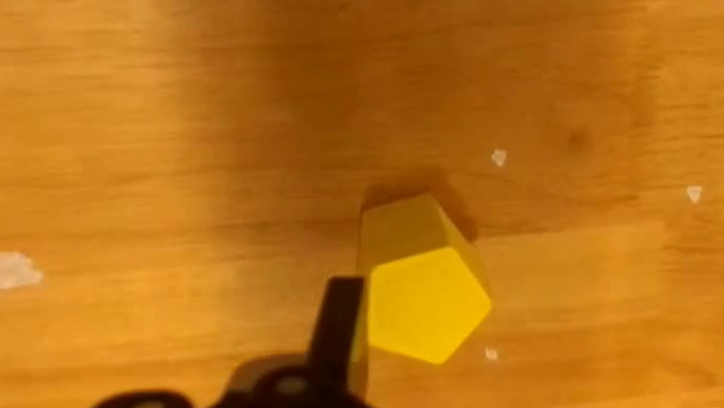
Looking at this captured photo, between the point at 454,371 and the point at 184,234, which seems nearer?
the point at 184,234

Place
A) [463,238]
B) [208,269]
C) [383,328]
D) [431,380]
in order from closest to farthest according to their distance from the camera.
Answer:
[383,328], [463,238], [208,269], [431,380]

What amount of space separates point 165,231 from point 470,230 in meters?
0.099

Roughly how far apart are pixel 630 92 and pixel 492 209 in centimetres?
5.9

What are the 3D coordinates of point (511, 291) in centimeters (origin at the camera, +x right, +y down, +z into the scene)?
(5.3, 3.1, 27.2)

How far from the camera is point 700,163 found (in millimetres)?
257

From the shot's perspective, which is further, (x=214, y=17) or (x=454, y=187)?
(x=454, y=187)

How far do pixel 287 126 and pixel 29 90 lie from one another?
0.073 m

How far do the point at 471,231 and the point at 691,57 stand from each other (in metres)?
0.090

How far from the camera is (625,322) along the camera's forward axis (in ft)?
0.916

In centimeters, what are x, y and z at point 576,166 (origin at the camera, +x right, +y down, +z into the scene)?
(7.1, -1.3, 25.5)

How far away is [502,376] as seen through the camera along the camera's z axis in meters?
0.285

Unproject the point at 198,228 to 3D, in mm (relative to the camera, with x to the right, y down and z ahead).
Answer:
(-52, 8, 257)

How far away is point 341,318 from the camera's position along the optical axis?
13.7 cm

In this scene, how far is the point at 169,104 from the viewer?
24.2 centimetres

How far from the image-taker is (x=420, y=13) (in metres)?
0.235

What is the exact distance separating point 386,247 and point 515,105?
6.4cm

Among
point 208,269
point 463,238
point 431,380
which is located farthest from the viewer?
point 431,380

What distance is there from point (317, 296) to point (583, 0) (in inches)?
5.07

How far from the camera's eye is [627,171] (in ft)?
0.843

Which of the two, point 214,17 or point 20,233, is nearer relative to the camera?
point 214,17

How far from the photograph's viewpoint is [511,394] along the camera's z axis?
11.33 inches

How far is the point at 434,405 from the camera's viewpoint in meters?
0.288
